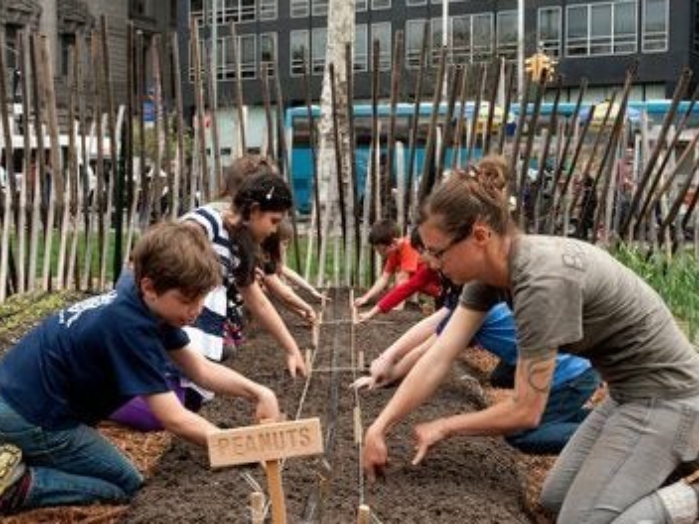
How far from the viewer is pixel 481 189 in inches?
112

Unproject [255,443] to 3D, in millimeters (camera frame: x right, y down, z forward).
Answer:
(-202, 389, 2414)

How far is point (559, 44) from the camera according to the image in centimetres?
3732

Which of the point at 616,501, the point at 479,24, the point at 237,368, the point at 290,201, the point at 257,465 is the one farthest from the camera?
the point at 479,24

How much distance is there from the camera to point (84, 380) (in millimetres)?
3194

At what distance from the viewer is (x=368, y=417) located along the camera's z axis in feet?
14.3

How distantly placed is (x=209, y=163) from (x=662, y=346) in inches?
254

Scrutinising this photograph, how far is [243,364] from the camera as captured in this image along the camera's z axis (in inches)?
221

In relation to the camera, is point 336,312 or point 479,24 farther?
point 479,24

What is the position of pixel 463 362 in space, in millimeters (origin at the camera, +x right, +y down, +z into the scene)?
(628, 552, 6200)

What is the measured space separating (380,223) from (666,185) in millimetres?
2174

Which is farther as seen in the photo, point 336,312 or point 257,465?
point 336,312

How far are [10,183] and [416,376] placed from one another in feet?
18.3

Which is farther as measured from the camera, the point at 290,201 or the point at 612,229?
the point at 612,229

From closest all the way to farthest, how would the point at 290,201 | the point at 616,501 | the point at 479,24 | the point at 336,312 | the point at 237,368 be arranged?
the point at 616,501 → the point at 290,201 → the point at 237,368 → the point at 336,312 → the point at 479,24

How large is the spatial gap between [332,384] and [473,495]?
70.7 inches

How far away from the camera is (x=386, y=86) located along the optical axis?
35.7 meters

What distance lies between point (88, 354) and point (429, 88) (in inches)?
1057

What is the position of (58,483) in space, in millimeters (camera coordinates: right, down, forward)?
(-873, 664, 3377)

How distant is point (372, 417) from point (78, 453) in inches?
52.8

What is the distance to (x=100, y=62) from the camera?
7.72 meters

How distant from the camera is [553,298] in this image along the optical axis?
2.77m

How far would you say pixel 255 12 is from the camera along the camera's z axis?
4390 cm
